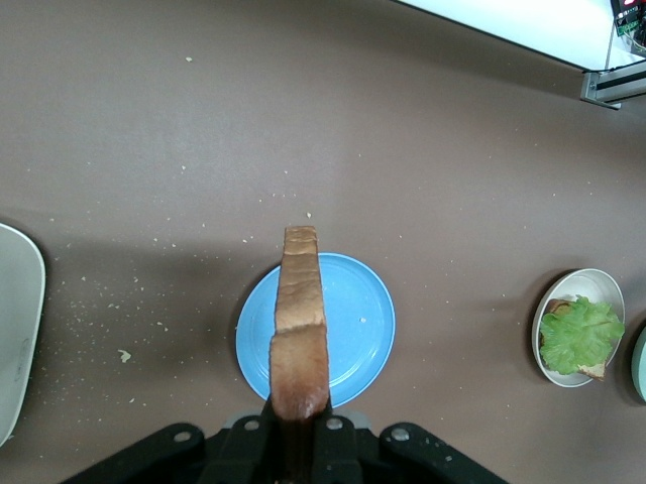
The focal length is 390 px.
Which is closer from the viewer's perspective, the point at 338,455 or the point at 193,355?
the point at 338,455

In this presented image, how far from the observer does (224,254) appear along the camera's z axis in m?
0.439

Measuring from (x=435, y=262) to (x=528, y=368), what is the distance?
26.2cm

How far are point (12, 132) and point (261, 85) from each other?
24.1 cm

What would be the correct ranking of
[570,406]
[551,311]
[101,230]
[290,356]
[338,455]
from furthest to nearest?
[570,406], [551,311], [101,230], [290,356], [338,455]

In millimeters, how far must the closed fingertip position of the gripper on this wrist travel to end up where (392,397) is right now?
418

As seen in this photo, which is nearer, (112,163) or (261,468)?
(261,468)

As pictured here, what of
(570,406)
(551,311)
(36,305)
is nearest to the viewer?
(36,305)

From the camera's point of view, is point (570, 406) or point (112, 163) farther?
point (570, 406)

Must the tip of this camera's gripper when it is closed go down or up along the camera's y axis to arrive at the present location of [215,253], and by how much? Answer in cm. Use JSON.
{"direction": "up", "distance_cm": 5.4}

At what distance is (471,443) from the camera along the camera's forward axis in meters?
0.603

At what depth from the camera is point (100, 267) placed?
0.396 m

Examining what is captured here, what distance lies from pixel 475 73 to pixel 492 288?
0.306 meters

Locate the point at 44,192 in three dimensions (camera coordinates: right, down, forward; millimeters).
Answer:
(-270, -52, 372)

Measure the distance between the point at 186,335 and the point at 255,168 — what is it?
202 mm

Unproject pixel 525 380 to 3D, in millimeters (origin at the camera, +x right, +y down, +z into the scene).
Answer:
(320, 217, 626)

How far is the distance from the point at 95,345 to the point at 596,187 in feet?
2.429

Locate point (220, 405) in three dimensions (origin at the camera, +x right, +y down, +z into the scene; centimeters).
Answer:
(-12.5, 18.8, 45.8)

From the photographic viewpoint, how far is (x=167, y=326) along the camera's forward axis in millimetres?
427

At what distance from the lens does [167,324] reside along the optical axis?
0.426 meters

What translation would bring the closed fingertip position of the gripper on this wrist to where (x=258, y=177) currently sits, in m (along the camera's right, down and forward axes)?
(-0.066, -0.139, 0.278)

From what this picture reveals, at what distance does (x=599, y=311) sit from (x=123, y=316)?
0.692m

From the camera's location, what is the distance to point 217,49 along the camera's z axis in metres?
0.410

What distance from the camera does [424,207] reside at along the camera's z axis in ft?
1.713

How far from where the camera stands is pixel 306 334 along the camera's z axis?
0.128 m

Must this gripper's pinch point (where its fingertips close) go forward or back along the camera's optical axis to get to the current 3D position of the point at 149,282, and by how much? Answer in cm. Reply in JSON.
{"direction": "forward", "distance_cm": 25.1}

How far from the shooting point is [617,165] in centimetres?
63.9
